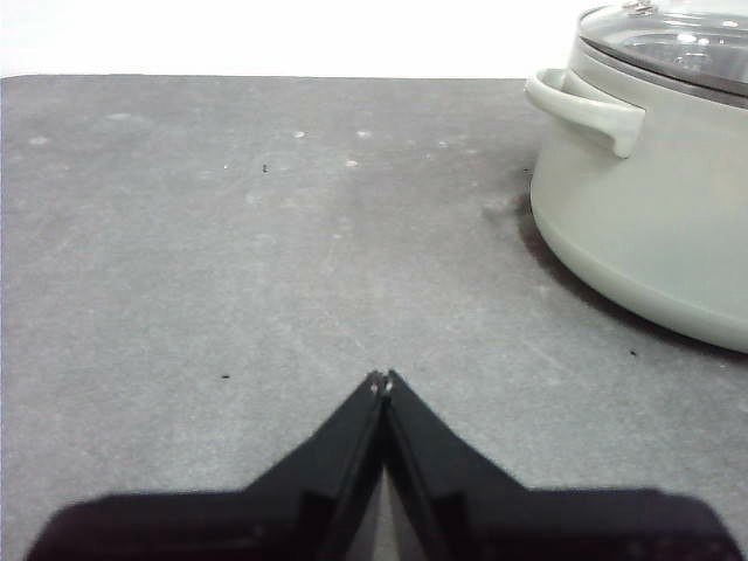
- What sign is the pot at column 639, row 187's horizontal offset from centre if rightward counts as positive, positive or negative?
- Positive.
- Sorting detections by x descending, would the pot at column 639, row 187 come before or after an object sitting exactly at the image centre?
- Before.
